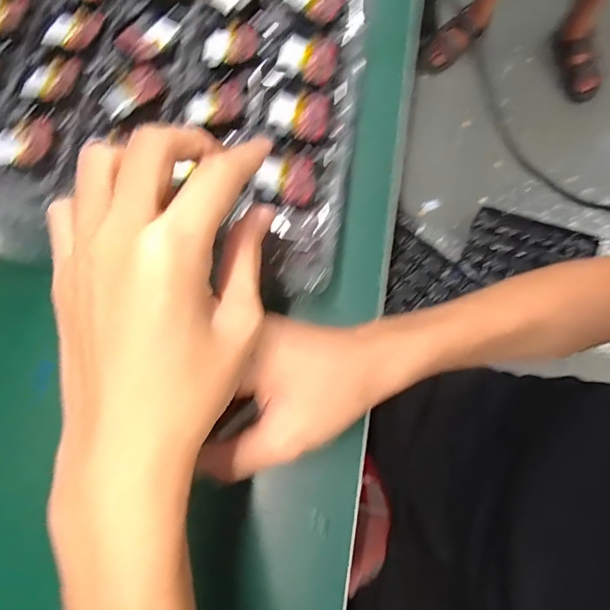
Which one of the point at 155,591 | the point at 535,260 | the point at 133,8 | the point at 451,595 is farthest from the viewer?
the point at 535,260

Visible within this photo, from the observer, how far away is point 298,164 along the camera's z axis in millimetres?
268

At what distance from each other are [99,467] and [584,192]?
1293 millimetres

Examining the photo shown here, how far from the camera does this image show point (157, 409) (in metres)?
0.17

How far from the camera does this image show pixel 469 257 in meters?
1.06

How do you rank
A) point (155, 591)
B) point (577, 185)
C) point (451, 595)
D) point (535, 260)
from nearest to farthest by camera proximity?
point (155, 591) < point (451, 595) < point (535, 260) < point (577, 185)

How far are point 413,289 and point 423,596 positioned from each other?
2.203ft

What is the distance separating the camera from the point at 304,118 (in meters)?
0.28

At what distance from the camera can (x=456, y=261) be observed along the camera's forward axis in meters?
1.07

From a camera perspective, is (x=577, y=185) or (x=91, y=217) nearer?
(x=91, y=217)

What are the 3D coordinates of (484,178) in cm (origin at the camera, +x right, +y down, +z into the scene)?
(48.8, -34.4, 119.2)

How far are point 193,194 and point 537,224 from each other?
107.4 cm

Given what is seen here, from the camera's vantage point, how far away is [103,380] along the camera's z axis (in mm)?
173

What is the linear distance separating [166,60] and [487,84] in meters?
1.11

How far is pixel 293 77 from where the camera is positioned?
29.3cm

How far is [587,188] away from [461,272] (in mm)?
428

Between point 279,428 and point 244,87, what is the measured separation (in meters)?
0.21

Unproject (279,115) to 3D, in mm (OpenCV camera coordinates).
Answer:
(-16, -119, 276)

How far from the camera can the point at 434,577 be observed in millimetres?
449

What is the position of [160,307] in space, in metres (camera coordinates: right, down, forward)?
(-0.054, 0.001, 0.164)

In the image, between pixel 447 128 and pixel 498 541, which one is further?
pixel 447 128

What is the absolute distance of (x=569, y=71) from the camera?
1167 millimetres

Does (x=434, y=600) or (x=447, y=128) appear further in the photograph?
(x=447, y=128)
